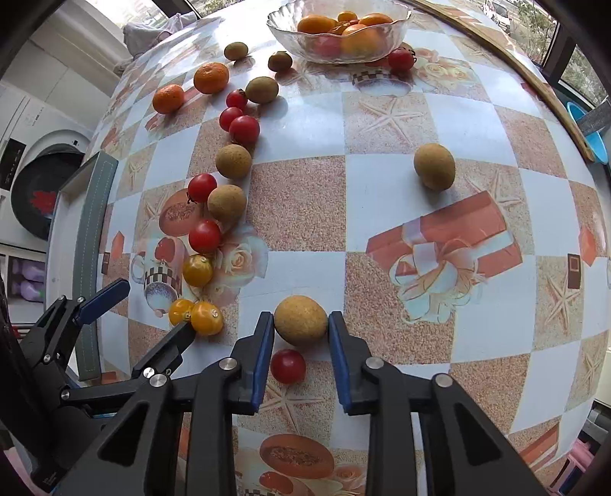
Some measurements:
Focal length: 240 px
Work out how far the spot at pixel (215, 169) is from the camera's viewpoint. Somewhere near 16.7 centimetres.
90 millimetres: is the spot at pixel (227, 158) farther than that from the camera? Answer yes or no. Yes
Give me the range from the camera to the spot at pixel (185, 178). About 17.6 centimetres from the camera.
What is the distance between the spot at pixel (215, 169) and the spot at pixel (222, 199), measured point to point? It comes to 5.2 centimetres.
